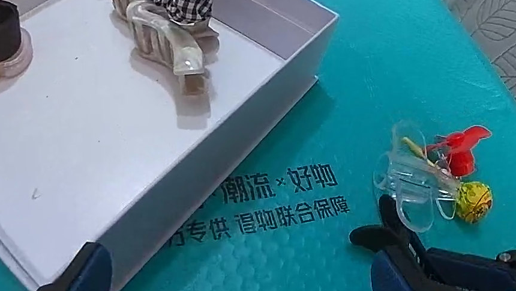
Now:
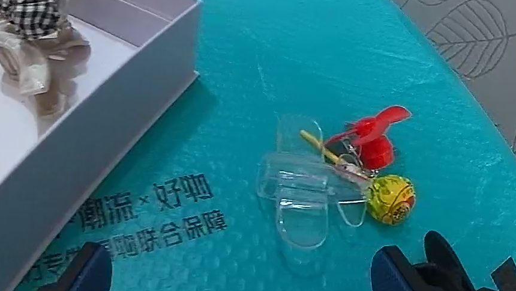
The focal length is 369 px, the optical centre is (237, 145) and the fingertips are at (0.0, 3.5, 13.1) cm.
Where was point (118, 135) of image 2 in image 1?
[265, 122]
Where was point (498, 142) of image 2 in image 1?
out of view
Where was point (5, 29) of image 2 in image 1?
[147, 8]
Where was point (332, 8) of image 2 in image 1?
[420, 34]
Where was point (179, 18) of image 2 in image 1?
[323, 29]
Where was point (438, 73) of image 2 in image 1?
[504, 102]
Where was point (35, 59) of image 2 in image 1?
[187, 41]
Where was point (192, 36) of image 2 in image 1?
[322, 45]
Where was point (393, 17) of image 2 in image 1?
[468, 48]
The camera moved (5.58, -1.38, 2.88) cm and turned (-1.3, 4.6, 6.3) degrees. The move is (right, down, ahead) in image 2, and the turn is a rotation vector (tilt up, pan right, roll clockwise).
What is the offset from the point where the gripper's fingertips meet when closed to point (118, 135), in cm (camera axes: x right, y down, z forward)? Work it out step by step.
Match in image 1: (265, 122)
Lens distortion: small
Corrected for the turn = (265, 122) rotated by (1.3, -4.6, -6.3) degrees = (232, 112)
Parallax in x = 232 - 118 = 114 px
Pixels from centre = 232 - 237 = -5 px
Depth = (focal length * move right - pixels from centre * move ahead) / parallax = (369 * 5.58 - (-5) * 2.88) / 114 = (2059.02 - (-14.4)) / 114 = 2073.42 / 114 = 18.2 cm
Right of the camera: about -6.1 cm
Down from the camera: about -0.5 cm
From the fingertips = (right, down, depth) - fingertips = (-6.1, -0.5, 18.2) - (0.0, 3.5, 13.1) = (-6.1, -4.0, 5.1) cm
Between the fingers? no
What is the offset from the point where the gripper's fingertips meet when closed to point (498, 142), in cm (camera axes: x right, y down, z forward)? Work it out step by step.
Match in image 1: out of view, so can't triangulate
Depth: about 23.2 cm
Right of the camera: about 20.1 cm
Down from the camera: about -0.2 cm
From the fingertips = (right, down, depth) - fingertips = (20.1, -0.2, 23.2) - (0.0, 3.5, 13.1) = (20.1, -3.7, 10.1) cm
Between the fingers? no
